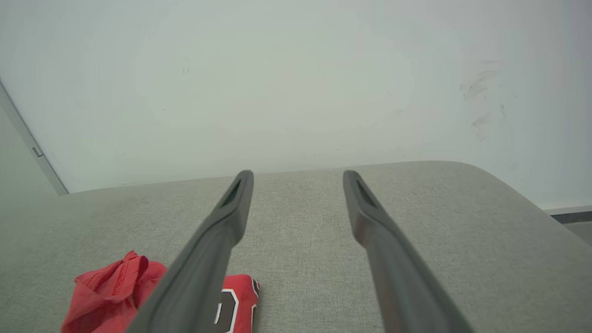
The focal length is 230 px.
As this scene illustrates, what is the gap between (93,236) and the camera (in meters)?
0.366

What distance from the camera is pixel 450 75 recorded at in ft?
1.746

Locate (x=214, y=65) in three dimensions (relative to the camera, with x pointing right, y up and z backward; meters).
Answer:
(-0.209, 0.258, -0.592)

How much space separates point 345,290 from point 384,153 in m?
0.481

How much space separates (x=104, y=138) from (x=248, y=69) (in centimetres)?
55.1

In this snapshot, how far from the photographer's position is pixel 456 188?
1.178 feet

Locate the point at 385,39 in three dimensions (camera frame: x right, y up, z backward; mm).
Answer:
(212, 289, -519)

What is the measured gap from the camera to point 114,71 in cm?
63.1

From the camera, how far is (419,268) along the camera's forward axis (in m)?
0.062

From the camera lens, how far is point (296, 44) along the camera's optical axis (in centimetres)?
54.7

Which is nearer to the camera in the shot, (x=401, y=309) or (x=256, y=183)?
(x=401, y=309)

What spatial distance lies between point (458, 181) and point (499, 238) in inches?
5.46

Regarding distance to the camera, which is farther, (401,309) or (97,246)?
(97,246)

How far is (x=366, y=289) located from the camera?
0.224 meters

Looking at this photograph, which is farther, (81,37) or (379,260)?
(81,37)

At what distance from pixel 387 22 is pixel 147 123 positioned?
28.13 inches

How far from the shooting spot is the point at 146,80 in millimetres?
632

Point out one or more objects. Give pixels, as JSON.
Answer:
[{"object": "garment", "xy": [111, 292]}]
